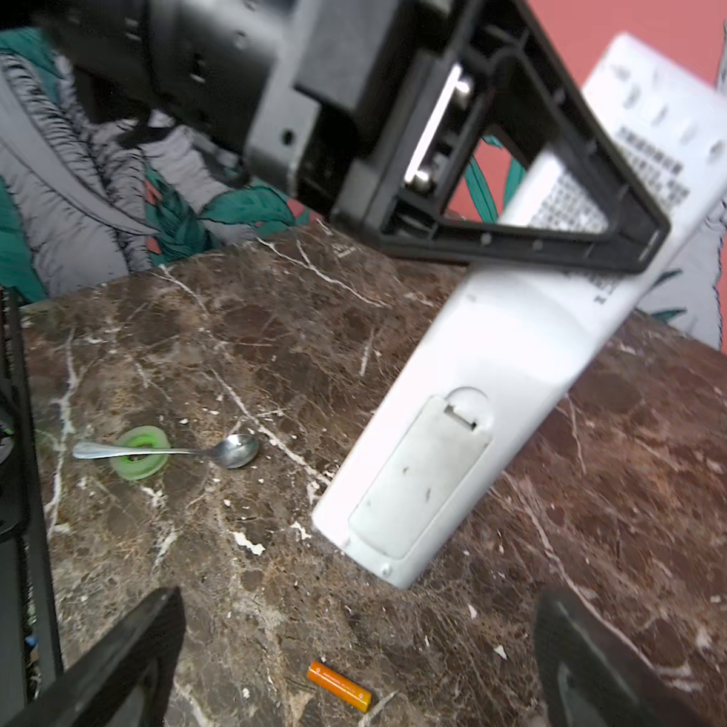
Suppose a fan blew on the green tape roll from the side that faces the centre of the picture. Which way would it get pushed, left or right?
Left
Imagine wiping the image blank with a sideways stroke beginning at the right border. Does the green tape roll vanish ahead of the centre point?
No
